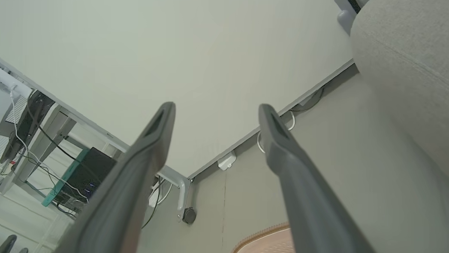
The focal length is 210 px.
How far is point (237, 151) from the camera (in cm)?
101.5
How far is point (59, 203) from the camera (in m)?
1.567
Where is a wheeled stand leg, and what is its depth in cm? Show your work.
Position in the image: (187, 213)
Edge pixels: (171, 168), (193, 221)
Apparent span = √((193 − 171)² + (221 − 168)²) = 57 px
Actual span ≈ 25.8 cm
Distance = focal length × actual span / apparent span = 210 × 25.8 / 57 = 95.1 cm
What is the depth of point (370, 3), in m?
0.389
